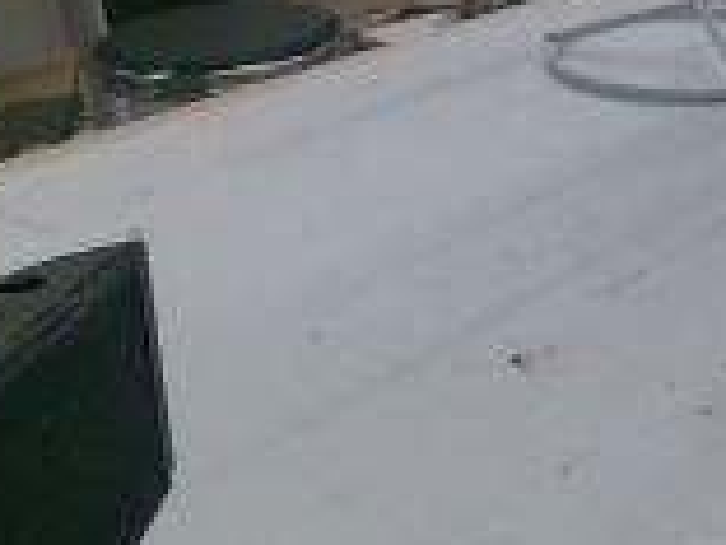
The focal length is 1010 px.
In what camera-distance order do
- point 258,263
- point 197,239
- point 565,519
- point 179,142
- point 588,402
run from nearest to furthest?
1. point 565,519
2. point 588,402
3. point 258,263
4. point 197,239
5. point 179,142

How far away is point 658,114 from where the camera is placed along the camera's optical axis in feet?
1.30

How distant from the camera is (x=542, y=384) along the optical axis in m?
0.25

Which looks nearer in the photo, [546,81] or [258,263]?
[258,263]

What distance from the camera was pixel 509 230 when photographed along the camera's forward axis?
321 millimetres

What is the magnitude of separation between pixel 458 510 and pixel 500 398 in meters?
0.04

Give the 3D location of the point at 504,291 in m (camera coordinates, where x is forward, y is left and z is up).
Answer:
(0.288, -0.041, -0.005)

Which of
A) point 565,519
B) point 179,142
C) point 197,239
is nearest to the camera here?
point 565,519

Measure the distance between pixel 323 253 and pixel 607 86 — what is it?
0.547 ft

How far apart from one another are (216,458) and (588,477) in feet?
0.28

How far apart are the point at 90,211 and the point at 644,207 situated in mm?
193

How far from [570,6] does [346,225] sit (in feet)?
0.91

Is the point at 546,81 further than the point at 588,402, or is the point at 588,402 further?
the point at 546,81

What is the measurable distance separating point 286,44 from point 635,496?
112.0 cm

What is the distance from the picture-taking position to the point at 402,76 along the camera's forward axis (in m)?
0.48

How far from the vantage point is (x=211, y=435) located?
248 mm

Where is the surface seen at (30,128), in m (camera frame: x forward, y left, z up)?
(2.370, 0.714, 0.320)

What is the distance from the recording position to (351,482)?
0.23m

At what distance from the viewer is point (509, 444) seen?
228mm

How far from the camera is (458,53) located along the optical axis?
19.67 inches

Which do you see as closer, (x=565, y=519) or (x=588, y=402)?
(x=565, y=519)

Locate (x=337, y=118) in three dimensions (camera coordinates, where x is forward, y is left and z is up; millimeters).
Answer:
(435, 9, 65)

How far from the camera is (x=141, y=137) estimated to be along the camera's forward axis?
1.449 feet
